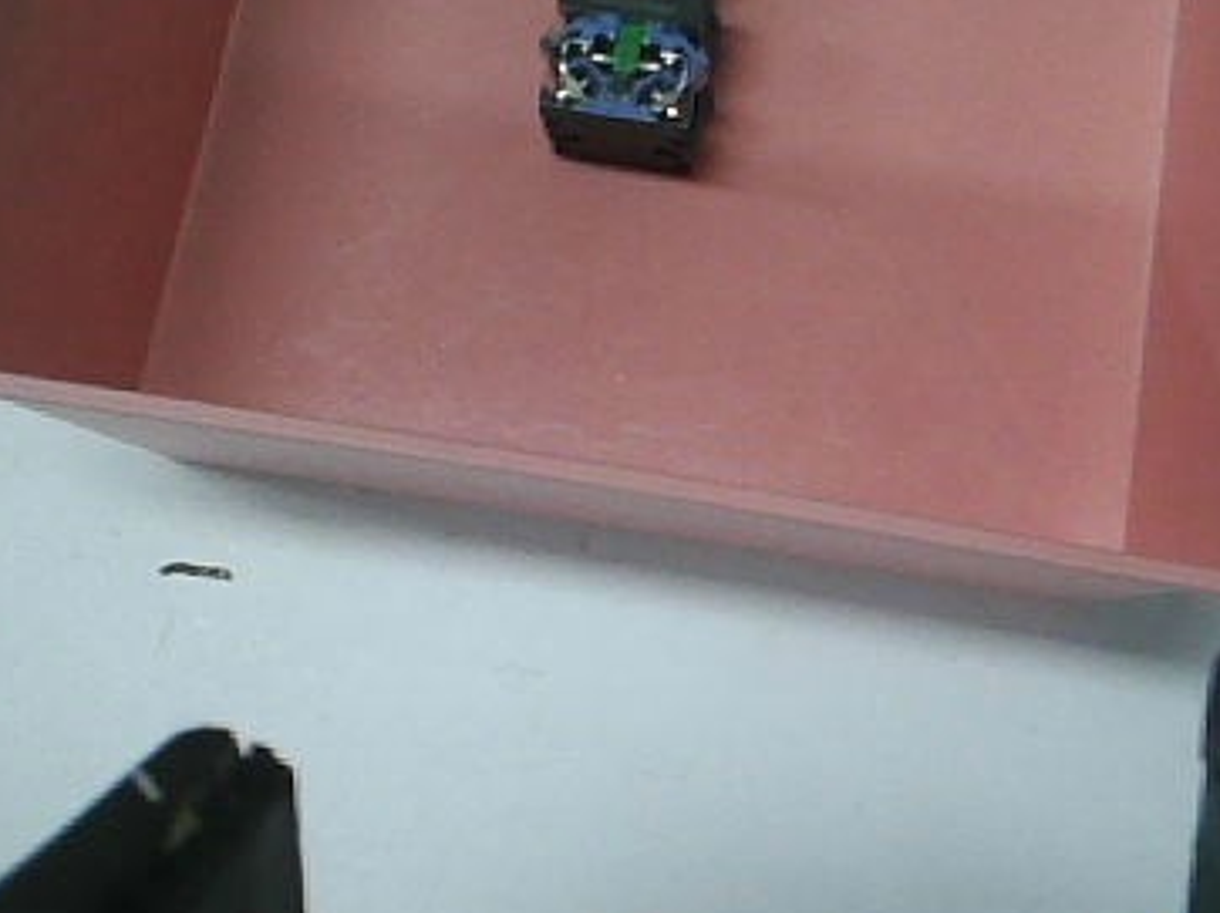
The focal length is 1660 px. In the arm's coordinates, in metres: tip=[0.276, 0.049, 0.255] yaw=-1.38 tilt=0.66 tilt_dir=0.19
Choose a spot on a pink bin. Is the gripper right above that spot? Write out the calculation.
Pink bin: pixel (979, 308)
Where the gripper would land: (742, 882)
Gap right in the image ≈ 0.056 m
Gap up in the image ≈ 0.121 m
Image right, in the arm's axes = (cos(yaw), sin(yaw)) = (cos(-1.38), sin(-1.38)) = (0.190, -0.982)
Image up, in the arm's axes = (-sin(yaw), cos(yaw)) = (0.982, 0.190)
Move = gap right × image right + gap up × image up = 0.056 × (0.190, -0.982) + 0.121 × (0.982, 0.190) = (0.129, -0.032) m
New position = tip + move = (0.276, 0.049) + (0.129, -0.032) = (0.405, 0.017) m
Length of the move = √(0.129² + (-0.032)²) = 0.133 m
Lined up (within 0.02 m)? 0.133 ≥ 0.02, so no
